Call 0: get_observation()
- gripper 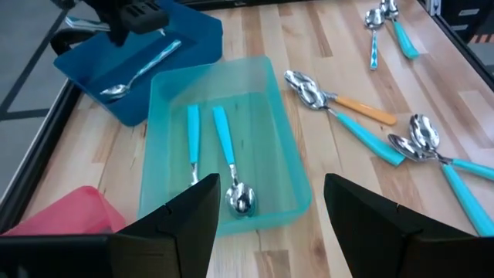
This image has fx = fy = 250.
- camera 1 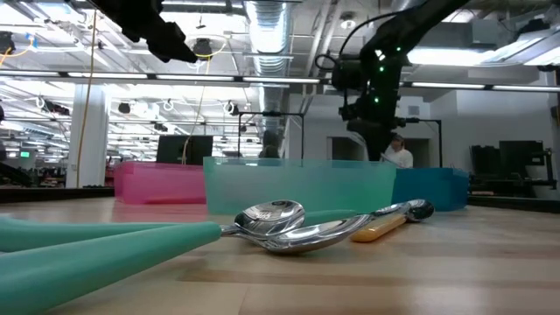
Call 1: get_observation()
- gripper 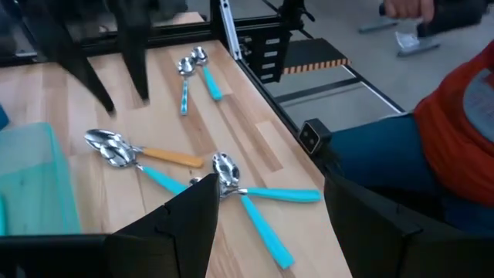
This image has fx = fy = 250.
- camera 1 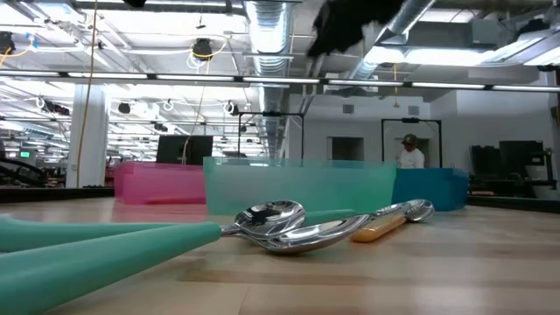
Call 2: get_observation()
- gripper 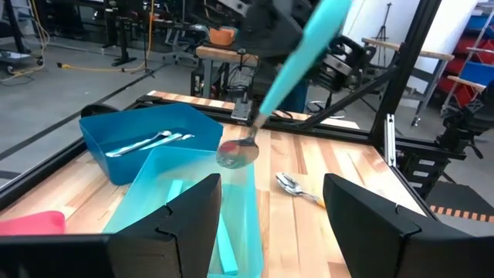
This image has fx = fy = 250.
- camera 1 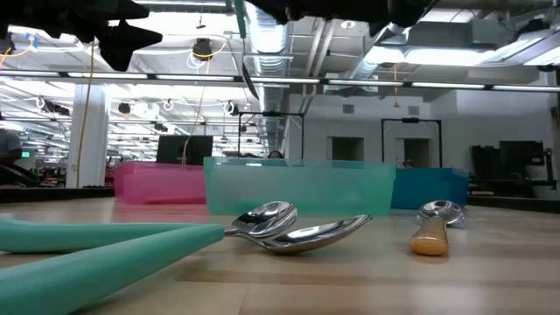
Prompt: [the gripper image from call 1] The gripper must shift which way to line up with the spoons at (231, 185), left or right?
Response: left

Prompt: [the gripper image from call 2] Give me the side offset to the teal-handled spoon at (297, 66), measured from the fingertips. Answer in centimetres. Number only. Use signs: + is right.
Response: +2.6

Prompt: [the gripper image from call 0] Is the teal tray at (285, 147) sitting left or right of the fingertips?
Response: right

